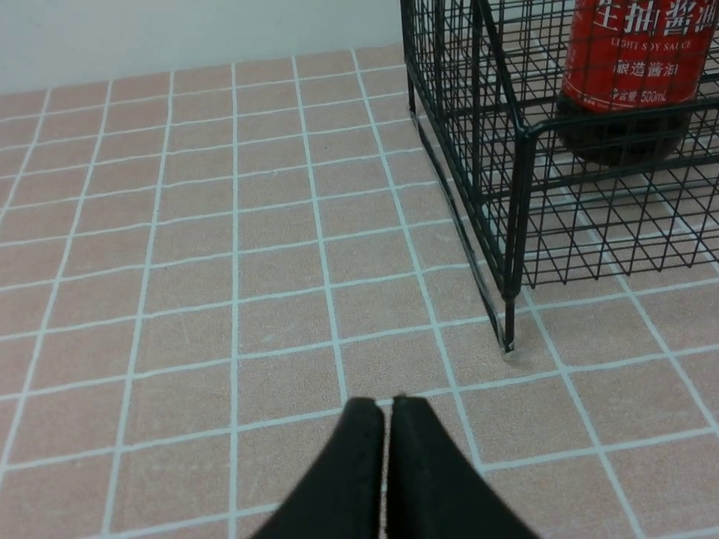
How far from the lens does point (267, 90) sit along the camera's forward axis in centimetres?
51.5

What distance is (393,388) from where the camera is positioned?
29.9cm

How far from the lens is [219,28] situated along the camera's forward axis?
532mm

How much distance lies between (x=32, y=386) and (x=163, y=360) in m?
0.059

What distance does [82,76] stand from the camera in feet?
1.777

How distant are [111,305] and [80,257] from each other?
0.050 metres

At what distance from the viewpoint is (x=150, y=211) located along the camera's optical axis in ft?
1.348

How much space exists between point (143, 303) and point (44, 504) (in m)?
0.112

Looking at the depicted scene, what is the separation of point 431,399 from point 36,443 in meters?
0.170

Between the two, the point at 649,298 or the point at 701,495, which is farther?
the point at 649,298

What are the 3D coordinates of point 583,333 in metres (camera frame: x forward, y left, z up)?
(0.313, -0.104, -0.030)

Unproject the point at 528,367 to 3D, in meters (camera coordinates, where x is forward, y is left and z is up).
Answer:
(0.301, -0.076, -0.044)

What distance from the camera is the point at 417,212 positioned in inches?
15.36

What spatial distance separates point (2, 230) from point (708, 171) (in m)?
0.417

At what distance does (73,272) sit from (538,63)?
0.346m

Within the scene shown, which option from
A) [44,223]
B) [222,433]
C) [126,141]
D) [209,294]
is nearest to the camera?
[222,433]

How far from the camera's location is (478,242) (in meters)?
0.350

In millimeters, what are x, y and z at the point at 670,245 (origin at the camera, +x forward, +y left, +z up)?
(349, -161, 13)

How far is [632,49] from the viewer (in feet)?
1.004

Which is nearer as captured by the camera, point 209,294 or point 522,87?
point 209,294

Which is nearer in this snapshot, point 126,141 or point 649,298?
point 649,298

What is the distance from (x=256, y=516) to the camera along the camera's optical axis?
0.259 m

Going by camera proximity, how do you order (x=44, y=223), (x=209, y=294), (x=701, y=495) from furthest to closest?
(x=44, y=223), (x=209, y=294), (x=701, y=495)
